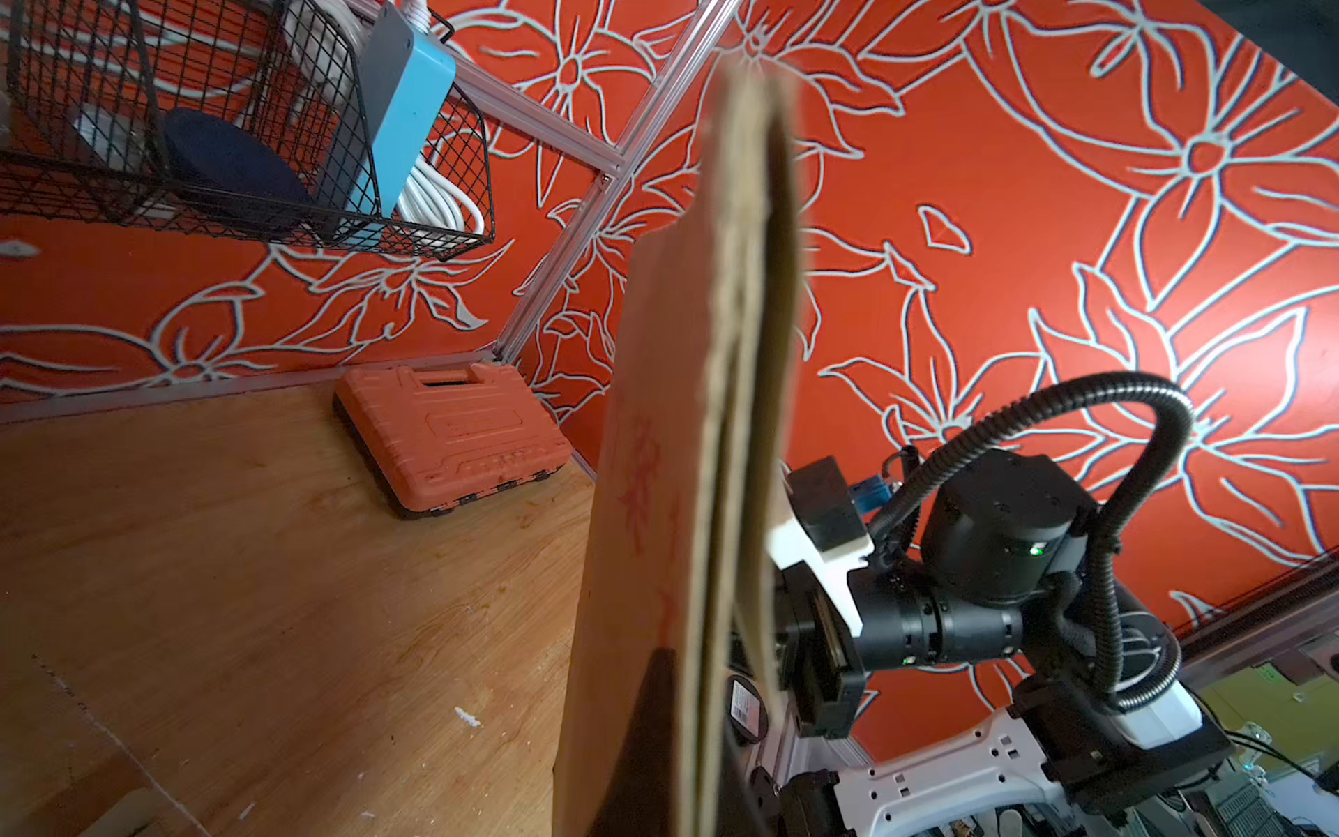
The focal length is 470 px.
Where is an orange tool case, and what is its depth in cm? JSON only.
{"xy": [457, 434], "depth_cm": 60.5}
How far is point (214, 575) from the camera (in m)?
0.397
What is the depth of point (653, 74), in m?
0.698
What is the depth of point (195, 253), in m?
0.427
